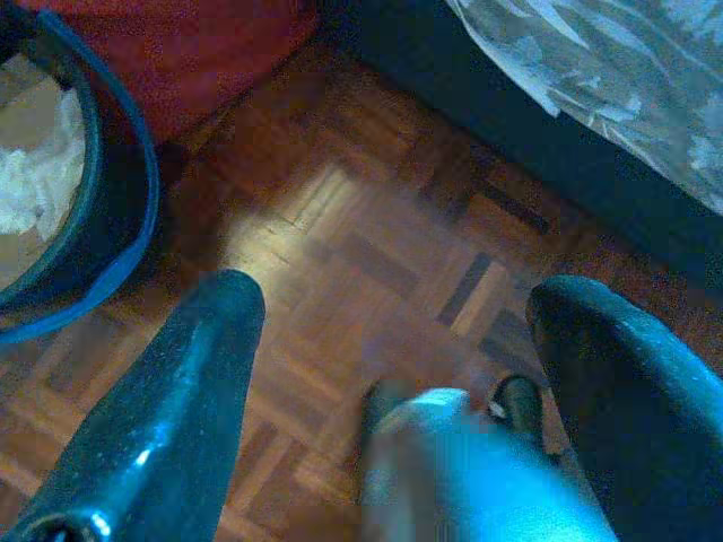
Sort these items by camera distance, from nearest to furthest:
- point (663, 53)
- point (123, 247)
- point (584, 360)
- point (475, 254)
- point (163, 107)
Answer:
point (584, 360) → point (663, 53) → point (123, 247) → point (163, 107) → point (475, 254)

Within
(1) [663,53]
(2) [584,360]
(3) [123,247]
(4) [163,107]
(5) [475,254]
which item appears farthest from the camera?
(5) [475,254]

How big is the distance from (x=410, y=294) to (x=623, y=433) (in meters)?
0.59

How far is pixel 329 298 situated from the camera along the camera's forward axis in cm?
65.6

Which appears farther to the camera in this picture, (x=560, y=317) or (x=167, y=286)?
(x=167, y=286)

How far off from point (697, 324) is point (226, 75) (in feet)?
2.46

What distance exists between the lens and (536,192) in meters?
0.67

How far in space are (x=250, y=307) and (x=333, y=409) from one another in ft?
1.92

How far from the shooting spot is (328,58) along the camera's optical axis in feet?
2.19

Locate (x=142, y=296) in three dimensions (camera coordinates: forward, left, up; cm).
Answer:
(64.3, 31.0, -3.3)

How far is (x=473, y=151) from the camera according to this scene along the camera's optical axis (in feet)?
2.21

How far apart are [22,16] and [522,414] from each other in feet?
2.31

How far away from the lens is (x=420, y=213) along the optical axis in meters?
0.67

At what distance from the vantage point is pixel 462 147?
2.206ft

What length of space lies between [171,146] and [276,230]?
0.634ft

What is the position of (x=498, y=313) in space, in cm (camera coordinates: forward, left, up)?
(66.1, -19.6, -5.8)

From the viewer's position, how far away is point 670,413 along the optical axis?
60mm

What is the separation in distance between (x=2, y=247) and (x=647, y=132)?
67.5 centimetres

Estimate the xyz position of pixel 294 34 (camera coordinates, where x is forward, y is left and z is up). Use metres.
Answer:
(0.612, 0.092, 0.322)

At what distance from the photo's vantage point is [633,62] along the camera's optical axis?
404 millimetres

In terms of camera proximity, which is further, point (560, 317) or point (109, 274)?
point (109, 274)

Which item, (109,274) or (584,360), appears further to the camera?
(109,274)

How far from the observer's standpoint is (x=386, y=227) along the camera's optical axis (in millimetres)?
662
